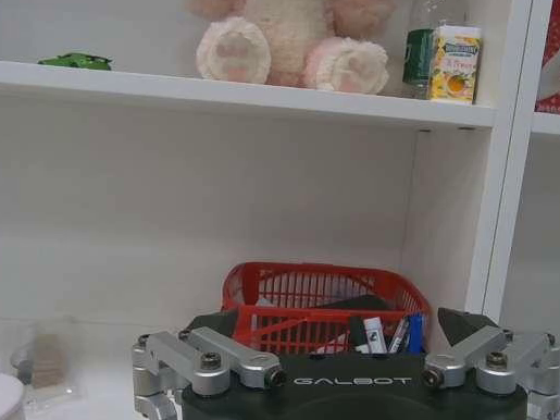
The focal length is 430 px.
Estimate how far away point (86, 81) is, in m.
0.368
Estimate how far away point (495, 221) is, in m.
0.417
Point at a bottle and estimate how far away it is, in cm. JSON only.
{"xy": [439, 4], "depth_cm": 47.2}
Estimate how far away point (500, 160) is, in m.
0.406
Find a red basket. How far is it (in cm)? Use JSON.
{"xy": [287, 326], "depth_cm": 47.6}
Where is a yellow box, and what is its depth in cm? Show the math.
Location: (457, 44)
Opposite edges: (432, 62), (478, 66)
Size in pixels = sqrt((478 - 432)^2 + (66 - 62)^2) = 46 px
True size ≈ 4.5 cm
Depth = focal length * true size / size in pixels = 430 * 4.5 / 46 = 42.1 cm
